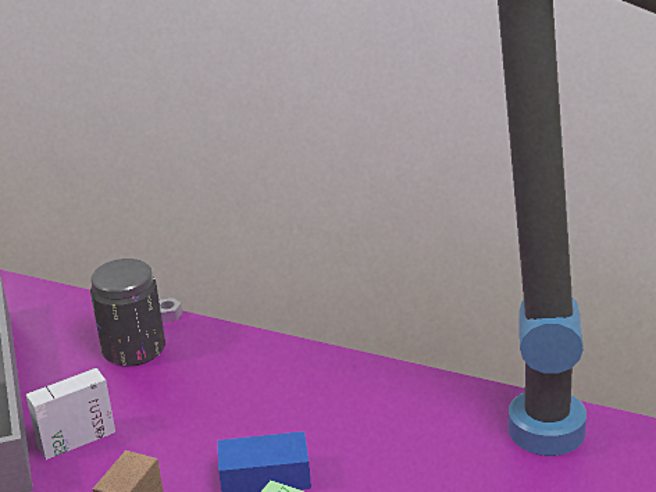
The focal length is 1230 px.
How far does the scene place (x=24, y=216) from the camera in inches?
81.32

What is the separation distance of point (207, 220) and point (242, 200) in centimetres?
8.0

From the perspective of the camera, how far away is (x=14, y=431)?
4.365 feet

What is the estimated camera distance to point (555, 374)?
4.358 ft

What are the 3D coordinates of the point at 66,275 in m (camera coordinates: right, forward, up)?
(-0.450, 2.093, -0.051)

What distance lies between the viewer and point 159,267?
1.985 metres

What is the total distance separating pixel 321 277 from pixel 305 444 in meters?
0.529

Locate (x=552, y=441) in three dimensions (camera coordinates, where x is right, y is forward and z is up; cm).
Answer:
(24.0, 135.2, -21.0)

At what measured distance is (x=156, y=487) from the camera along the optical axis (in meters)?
1.250

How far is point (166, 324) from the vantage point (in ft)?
5.357

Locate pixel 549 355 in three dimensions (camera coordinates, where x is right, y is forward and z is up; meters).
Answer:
(0.229, 1.304, -0.113)

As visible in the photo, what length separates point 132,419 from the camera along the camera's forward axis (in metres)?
1.461

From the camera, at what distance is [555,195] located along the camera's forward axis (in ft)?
4.021

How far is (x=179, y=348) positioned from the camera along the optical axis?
1.583 m
